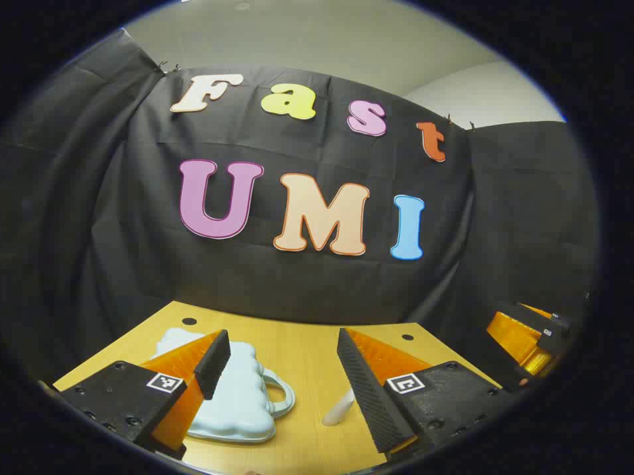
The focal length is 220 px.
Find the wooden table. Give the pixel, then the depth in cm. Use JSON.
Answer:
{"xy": [300, 342], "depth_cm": 59.9}

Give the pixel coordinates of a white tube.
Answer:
(341, 409)

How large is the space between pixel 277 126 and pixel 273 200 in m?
0.34

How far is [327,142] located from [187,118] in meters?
0.61

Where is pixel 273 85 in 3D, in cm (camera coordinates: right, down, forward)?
(-16.1, -77.5, 69.7)

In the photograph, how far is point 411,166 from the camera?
31.13 inches

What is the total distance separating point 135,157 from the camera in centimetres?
58.7

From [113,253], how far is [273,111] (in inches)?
37.04

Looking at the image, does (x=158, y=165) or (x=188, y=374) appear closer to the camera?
(x=188, y=374)

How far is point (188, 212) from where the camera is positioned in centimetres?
63.4

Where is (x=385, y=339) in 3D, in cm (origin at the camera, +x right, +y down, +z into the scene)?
(27.2, 43.0, 68.7)

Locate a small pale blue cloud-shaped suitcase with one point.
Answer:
[240,396]

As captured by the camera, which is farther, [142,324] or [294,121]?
[294,121]

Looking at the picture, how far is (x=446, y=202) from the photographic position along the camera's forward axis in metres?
0.81

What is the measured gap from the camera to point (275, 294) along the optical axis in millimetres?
709

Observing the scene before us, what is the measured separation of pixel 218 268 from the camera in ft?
2.21

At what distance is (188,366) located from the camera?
0.245 feet

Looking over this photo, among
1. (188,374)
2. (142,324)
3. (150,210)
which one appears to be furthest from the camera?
(150,210)

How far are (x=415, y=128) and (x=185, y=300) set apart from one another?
1315 mm

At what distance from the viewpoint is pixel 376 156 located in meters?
0.77
